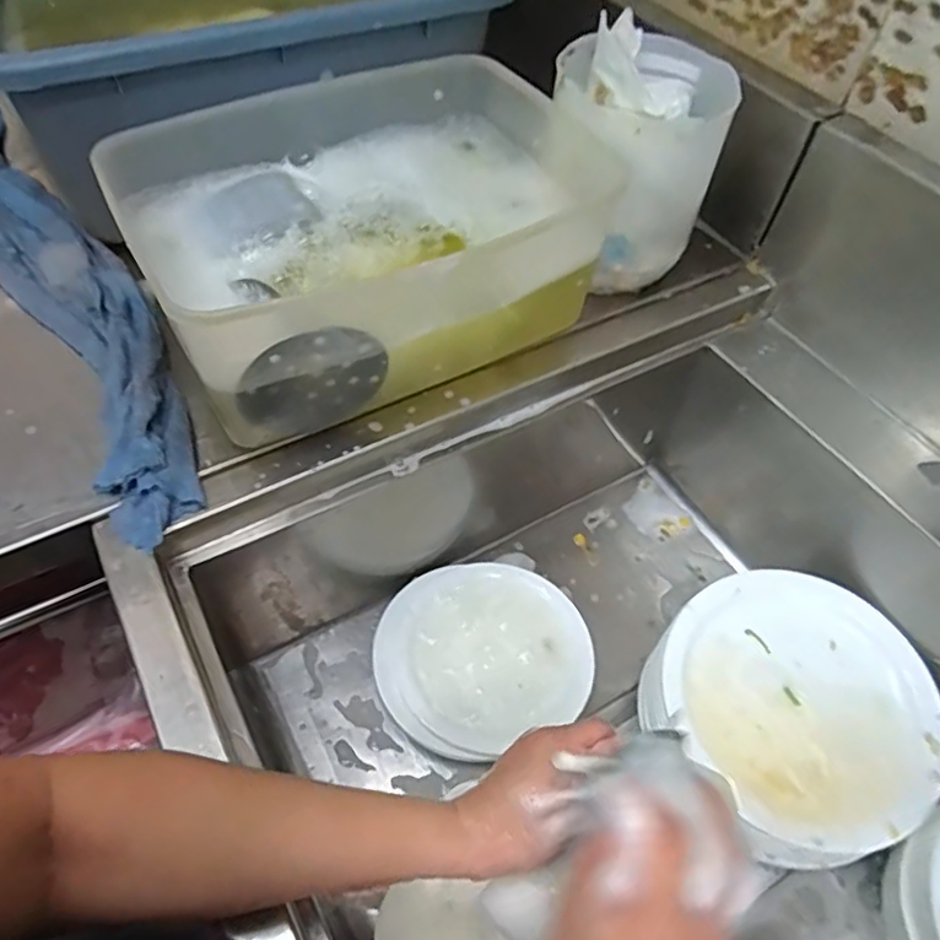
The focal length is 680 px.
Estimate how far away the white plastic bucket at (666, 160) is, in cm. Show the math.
Opposite edges: (628, 9), (628, 292)
Actual size ≈ 26.6 cm
Size in the image = 292 - 9 = 283 px
Depth = focal length × actual size / size in the image = 680 × 26.6 / 283 = 63.9 cm
